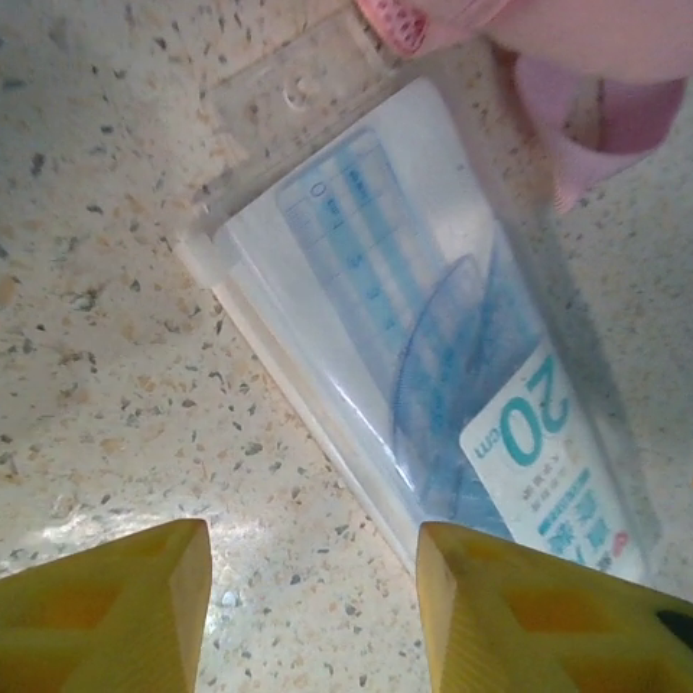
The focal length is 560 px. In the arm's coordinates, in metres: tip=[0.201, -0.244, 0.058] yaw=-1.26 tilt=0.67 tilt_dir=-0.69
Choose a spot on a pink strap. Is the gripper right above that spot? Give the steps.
Pink strap: pixel (594, 101)
Spot straight below the gripper: (205, 471)
Offset right in the image ≈ 0.138 m
Offset up in the image ≈ 0.103 m
Image right, in the arm's axes = (cos(yaw), sin(yaw)) = (cos(-1.26), sin(-1.26)) = (0.306, -0.952)
Image up, in the arm's axes = (-sin(yaw), cos(yaw)) = (0.952, 0.306)
Move = offset right * image right + offset up * image up = 0.138 * (0.306, -0.952) + 0.103 * (0.952, 0.306) = (0.140, -0.100) m
Goal = tip + move = (0.201, -0.244) + (0.140, -0.100) = (0.341, -0.344) m
Distance to move = sqrt(0.140^2 + (-0.100)^2) = 0.172 m
Lined up (within 0.02 m)? 0.172 >= 0.02, so no
